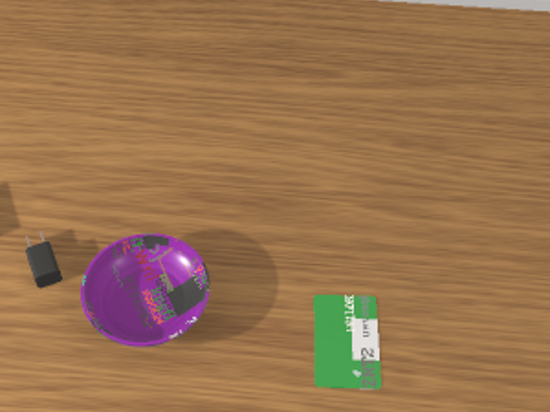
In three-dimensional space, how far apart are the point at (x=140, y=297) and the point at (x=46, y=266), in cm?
~9 cm
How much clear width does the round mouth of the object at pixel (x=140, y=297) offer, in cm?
~10 cm
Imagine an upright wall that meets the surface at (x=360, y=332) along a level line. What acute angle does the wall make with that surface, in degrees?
~90 degrees
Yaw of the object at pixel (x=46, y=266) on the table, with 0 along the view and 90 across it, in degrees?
~26 degrees
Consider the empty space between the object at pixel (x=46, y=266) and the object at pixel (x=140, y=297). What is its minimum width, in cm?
~3 cm
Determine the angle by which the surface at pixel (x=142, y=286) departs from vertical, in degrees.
~90 degrees
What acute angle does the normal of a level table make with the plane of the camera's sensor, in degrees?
~54 degrees
